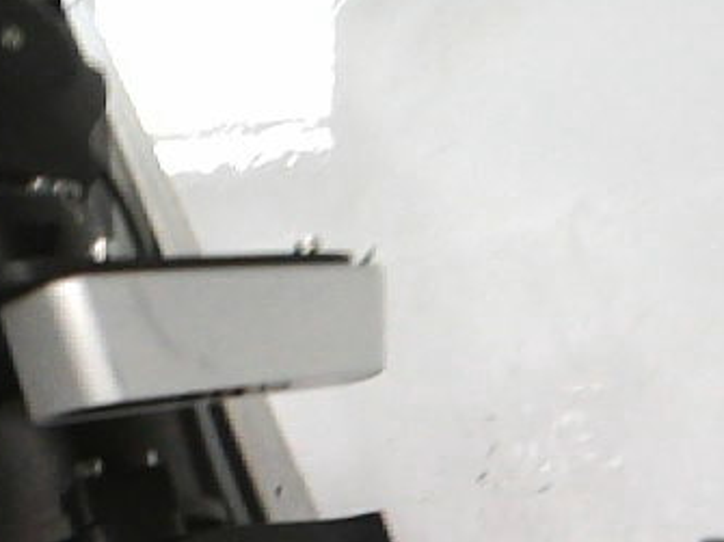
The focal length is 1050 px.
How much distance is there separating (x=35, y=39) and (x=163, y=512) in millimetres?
135

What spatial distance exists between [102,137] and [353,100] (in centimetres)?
27.1

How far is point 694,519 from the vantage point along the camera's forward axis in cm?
31.2

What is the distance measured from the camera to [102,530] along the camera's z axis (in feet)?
0.653

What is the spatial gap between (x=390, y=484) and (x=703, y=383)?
4.93 inches

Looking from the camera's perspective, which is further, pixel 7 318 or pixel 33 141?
pixel 33 141

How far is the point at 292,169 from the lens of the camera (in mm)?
542

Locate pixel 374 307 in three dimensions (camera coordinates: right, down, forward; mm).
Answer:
(3, 7, 205)

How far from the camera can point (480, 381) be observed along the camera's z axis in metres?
0.393

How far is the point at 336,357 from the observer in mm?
198

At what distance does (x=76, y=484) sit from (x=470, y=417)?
0.207 m

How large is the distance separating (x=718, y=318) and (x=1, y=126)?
0.734 feet

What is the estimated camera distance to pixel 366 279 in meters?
0.201

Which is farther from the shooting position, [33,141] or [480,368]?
[480,368]

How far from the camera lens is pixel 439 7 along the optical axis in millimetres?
529

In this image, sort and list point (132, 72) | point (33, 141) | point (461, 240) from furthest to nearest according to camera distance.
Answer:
point (132, 72)
point (461, 240)
point (33, 141)

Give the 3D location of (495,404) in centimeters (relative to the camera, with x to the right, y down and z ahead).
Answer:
(4.9, 4.9, 38.3)

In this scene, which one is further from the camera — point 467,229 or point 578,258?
point 467,229

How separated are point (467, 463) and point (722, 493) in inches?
3.79

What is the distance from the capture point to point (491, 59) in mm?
484

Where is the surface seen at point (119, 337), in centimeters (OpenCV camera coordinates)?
(-4.0, 1.1, 17.4)

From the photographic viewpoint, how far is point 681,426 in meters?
0.330

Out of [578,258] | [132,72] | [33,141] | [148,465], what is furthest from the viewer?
[132,72]
